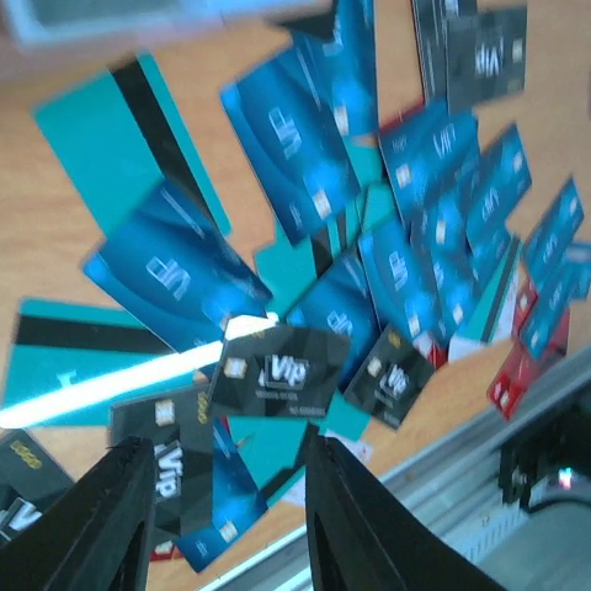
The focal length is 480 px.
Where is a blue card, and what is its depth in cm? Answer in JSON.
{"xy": [285, 126], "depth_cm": 22.8}
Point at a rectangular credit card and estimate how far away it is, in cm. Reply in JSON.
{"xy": [3, 489], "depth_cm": 19.8}
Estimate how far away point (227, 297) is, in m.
0.23
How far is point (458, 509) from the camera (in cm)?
41.3
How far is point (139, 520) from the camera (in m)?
0.09
